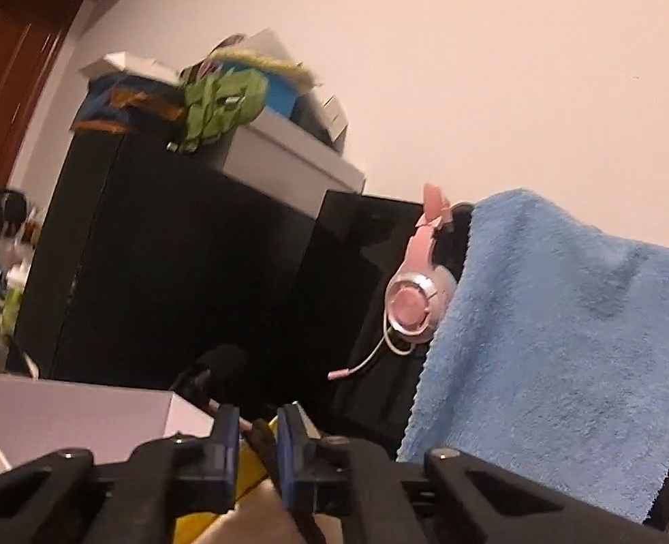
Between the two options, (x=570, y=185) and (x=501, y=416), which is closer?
(x=501, y=416)

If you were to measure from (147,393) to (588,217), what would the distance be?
64.8 centimetres

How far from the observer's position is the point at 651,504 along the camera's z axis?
1.394 ft

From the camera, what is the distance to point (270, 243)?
2.503 feet

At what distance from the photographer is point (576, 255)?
52.9 cm

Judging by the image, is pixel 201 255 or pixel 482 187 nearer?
pixel 201 255

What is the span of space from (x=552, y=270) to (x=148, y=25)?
1.619 m

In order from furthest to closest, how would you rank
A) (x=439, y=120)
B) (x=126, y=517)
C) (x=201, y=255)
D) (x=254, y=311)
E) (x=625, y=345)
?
(x=439, y=120), (x=254, y=311), (x=201, y=255), (x=625, y=345), (x=126, y=517)

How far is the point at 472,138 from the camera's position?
81.6 cm

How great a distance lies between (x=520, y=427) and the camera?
0.528 m

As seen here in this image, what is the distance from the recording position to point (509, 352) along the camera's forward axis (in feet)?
1.814

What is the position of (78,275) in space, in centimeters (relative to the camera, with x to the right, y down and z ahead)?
(-30.3, 0.1, 54.7)

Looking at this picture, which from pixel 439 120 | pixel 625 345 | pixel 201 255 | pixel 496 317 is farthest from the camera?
pixel 439 120

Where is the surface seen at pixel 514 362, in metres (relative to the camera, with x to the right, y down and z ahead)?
(0.208, 0.099, 0.548)

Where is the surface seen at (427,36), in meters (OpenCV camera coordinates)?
(0.194, -0.458, 0.906)

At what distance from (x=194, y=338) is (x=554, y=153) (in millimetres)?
614

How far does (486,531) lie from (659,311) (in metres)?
0.535

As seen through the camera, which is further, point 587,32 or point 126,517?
point 587,32

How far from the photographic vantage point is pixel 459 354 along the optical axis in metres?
0.553

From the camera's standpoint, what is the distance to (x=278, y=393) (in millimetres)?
727

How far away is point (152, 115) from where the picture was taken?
0.618 metres

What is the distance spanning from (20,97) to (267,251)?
1932mm

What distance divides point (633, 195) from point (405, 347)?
0.409 meters
